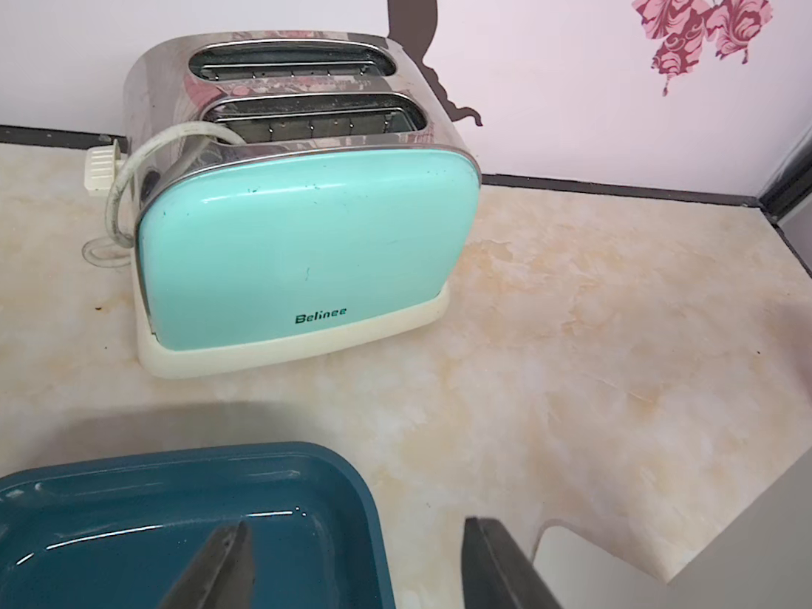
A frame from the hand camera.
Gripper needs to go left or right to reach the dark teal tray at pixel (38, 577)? left
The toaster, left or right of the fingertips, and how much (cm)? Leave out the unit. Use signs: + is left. +3.3
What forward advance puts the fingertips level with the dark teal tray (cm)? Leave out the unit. 13.3
